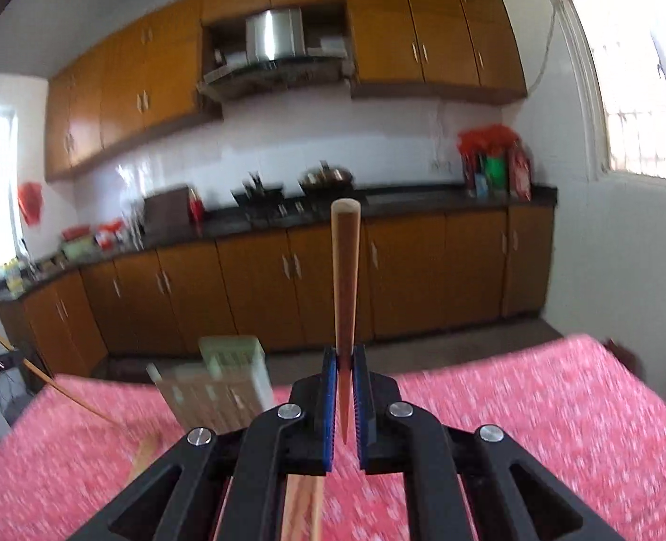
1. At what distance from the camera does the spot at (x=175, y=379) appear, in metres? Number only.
0.27
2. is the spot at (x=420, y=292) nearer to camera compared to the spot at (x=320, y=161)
yes
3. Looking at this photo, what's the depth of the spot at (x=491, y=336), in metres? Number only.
1.52
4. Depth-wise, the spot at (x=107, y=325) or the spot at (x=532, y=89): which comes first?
spot at (x=532, y=89)
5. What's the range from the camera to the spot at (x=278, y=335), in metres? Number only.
1.59
